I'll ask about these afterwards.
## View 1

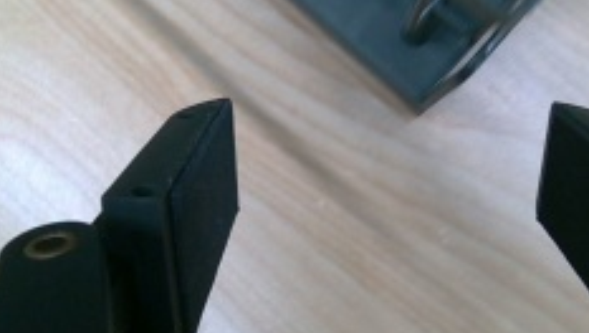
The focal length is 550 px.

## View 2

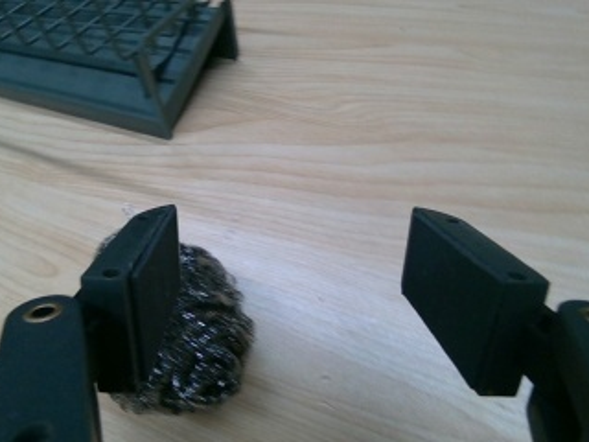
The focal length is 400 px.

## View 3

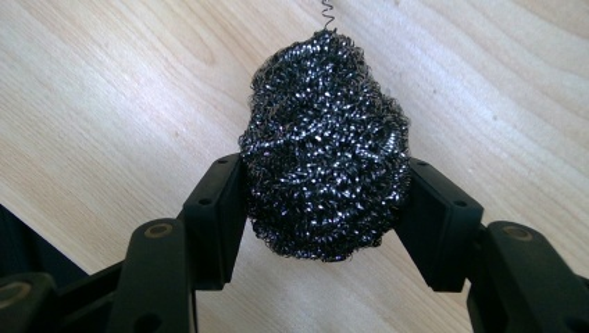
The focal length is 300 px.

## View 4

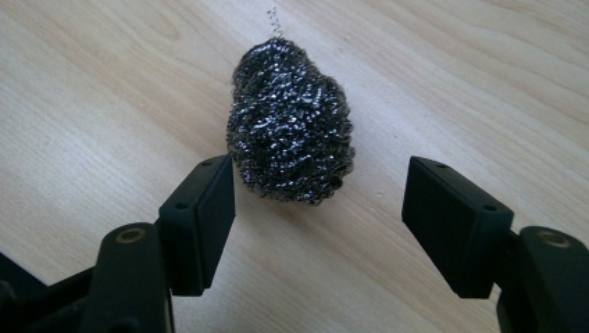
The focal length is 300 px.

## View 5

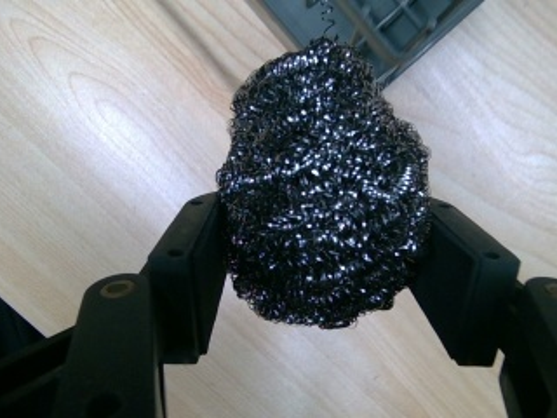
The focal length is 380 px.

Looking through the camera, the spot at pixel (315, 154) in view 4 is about 111mm away.
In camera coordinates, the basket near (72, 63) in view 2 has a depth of 263mm.
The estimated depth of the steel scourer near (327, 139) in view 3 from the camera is 78mm.
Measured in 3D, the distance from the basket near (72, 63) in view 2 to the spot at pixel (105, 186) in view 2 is 112mm.
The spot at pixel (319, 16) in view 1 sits 193mm from the camera.
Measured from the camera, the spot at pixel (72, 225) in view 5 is 235mm away.
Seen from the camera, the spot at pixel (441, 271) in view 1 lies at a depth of 197mm.
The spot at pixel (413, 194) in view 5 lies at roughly 80mm from the camera.
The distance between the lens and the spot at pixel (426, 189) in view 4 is 90mm.
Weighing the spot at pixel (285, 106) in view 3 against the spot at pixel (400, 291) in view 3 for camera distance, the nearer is the spot at pixel (285, 106) in view 3.
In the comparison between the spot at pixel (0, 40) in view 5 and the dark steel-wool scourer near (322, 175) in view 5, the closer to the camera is the dark steel-wool scourer near (322, 175) in view 5.
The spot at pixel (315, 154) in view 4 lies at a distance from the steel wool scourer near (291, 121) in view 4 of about 15mm.
